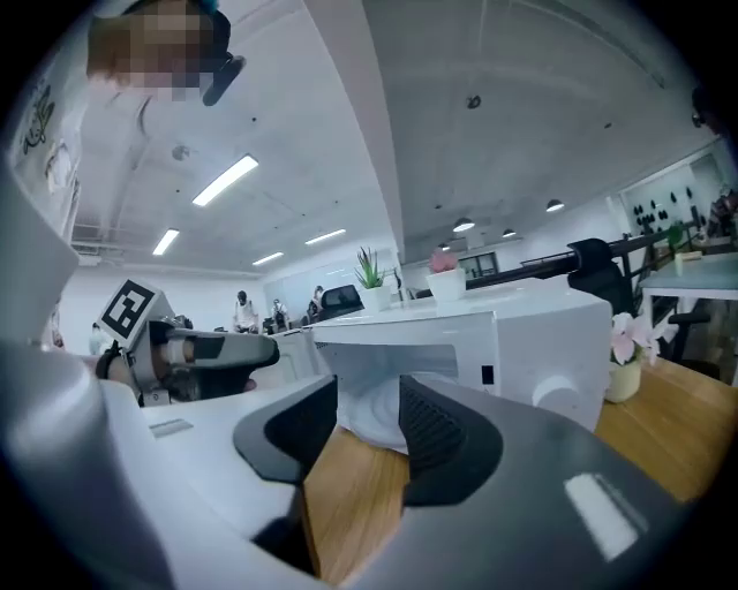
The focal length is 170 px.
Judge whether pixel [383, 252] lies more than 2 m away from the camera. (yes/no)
Yes

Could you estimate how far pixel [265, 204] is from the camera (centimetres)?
Around 297.8 cm

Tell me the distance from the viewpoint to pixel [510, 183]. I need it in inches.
Around 123.8 in

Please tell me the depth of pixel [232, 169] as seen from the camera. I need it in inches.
Around 59.3 in

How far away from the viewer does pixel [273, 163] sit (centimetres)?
Around 216.5 cm

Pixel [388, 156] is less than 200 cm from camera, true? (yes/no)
Yes

